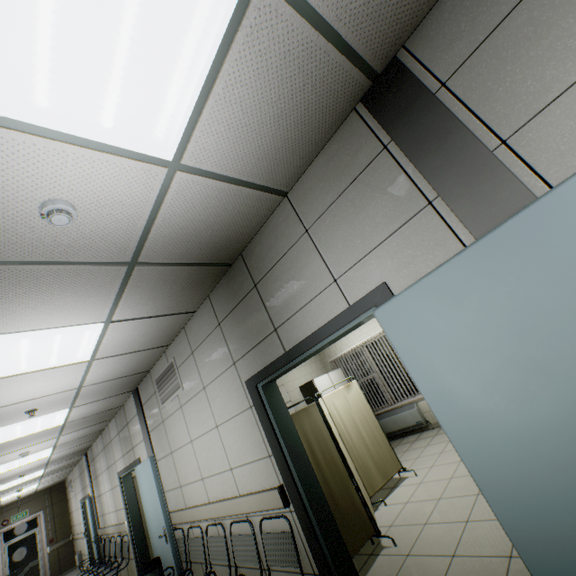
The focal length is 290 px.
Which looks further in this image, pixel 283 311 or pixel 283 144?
pixel 283 311

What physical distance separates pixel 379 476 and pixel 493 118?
4.86 metres

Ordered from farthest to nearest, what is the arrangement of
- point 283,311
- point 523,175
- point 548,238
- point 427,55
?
point 283,311
point 427,55
point 523,175
point 548,238

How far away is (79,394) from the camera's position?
4410 millimetres

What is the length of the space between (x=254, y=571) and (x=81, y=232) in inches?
148

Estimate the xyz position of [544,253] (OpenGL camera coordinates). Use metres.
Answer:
(1.08, 0.15, -1.22)

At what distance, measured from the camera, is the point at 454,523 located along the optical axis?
10.0 feet

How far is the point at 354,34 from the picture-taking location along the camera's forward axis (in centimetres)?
155

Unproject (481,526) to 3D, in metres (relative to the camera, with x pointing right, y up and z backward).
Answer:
(1.90, -2.33, -2.82)

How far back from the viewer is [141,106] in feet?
4.60

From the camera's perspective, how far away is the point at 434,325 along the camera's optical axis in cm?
159

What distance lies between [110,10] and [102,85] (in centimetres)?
28

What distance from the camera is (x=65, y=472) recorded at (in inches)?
420

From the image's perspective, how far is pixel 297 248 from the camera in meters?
2.43

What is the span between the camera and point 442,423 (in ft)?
5.27

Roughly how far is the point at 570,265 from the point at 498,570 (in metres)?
2.61

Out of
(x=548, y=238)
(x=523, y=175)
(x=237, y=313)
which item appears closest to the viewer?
(x=548, y=238)

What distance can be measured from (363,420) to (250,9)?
206 inches

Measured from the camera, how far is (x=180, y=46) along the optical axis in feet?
4.15

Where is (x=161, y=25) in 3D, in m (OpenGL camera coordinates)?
(-0.52, 1.07, -1.18)

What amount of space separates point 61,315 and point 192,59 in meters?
2.36

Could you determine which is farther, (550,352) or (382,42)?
(382,42)
